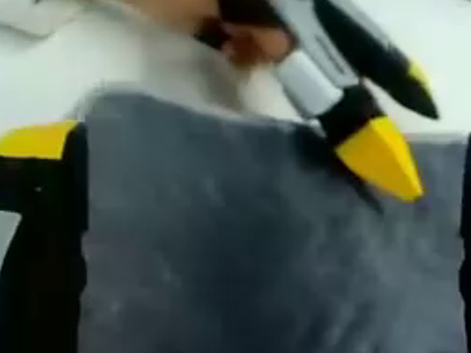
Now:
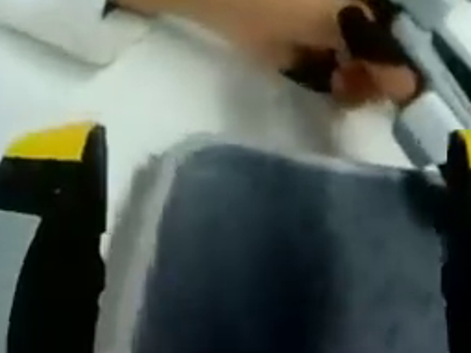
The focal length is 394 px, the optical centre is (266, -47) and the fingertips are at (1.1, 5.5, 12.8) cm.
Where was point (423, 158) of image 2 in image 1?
[303, 111]
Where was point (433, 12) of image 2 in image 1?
out of view
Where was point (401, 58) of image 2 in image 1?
[277, 22]
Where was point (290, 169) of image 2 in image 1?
[190, 115]
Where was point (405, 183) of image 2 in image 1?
[295, 135]
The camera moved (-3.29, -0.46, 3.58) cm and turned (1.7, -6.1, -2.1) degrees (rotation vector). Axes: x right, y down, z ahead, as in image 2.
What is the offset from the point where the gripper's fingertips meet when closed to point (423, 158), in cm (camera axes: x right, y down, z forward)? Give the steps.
In image 1: (303, 111)
Lens distortion: too large to triangulate
Depth by eye: about 16.0 cm
Right of the camera: about 7.6 cm
Down from the camera: about 9.9 cm
Offset = (right, down, depth) - fingertips = (7.6, 9.9, 16.0) - (1.1, 5.5, 12.8) = (6.5, 4.4, 3.2) cm
If I closed now, would that point be between the fingertips? no
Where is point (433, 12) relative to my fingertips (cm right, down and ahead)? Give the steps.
In image 1: out of view, so can't triangulate
Depth by eye: about 17.8 cm
Right of the camera: about 8.1 cm
Down from the camera: about 2.9 cm
Offset = (right, down, depth) - fingertips = (8.1, 2.9, 17.8) - (1.1, 5.5, 12.8) = (7.0, -2.6, 5.0) cm
If I closed now, would that point be between the fingertips? no
